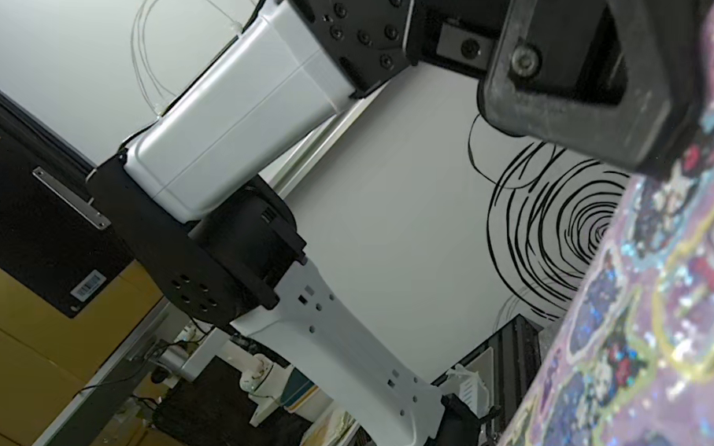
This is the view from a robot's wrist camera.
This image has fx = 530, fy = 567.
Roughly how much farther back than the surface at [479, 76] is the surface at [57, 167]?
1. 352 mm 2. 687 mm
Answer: 2. 687 mm
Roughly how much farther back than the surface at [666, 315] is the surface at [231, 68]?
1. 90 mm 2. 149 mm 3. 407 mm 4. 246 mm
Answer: 4. 246 mm
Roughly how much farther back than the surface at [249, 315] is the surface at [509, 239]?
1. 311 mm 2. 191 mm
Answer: 1. 311 mm
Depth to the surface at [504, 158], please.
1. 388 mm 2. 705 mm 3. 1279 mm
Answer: 2. 705 mm
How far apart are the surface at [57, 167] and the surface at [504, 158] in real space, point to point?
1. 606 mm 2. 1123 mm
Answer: 1. 606 mm
